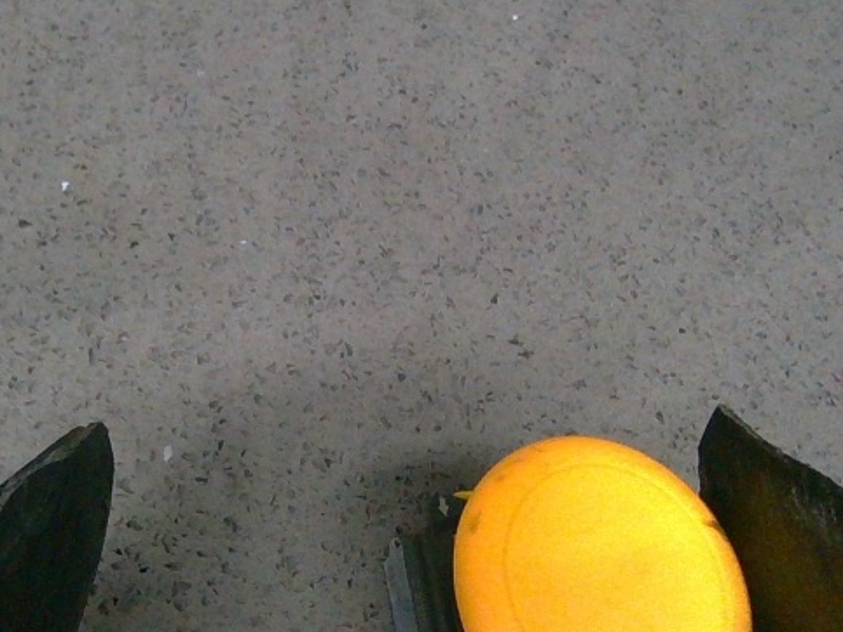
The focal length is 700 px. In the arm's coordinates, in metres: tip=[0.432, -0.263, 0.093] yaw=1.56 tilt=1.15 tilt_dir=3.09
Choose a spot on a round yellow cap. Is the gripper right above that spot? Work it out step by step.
Round yellow cap: pixel (601, 571)
Where the gripper would land: (331, 556)
Gap right in the picture ~ 0.022 m
Gap up in the picture ~ -0.021 m
Picture right, in the arm's axes = (cos(yaw), sin(yaw)) = (cos(1.56), sin(1.56)) = (0.011, 1.000)
Picture up, in the arm's axes = (-sin(yaw), cos(yaw)) = (-1.000, 0.011)
Move = gap right * picture right + gap up * picture up = 0.022 * (0.011, 1.000) + (-0.021) * (-1.000, 0.011) = (0.021, 0.022) m
New position = tip + move = (0.432, -0.263) + (0.021, 0.022) = (0.453, -0.241) m
Distance to move = sqrt(0.021**2 + 0.022**2) = 0.030 m
Lined up (within 0.02 m)? 0.030 >= 0.02, so no
